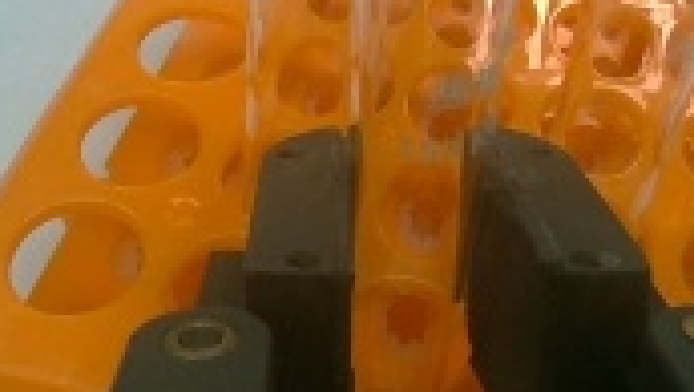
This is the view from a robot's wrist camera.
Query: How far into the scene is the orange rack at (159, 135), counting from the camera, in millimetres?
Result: Looks like 136 millimetres.
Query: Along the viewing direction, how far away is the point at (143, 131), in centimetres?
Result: Its depth is about 13.6 centimetres.
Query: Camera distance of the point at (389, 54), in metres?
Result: 0.084 metres.
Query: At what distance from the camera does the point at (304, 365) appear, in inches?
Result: About 3.1 inches.
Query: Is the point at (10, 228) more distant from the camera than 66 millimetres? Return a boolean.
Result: True
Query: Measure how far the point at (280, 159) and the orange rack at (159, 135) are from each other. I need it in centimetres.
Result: approx 4.6 centimetres
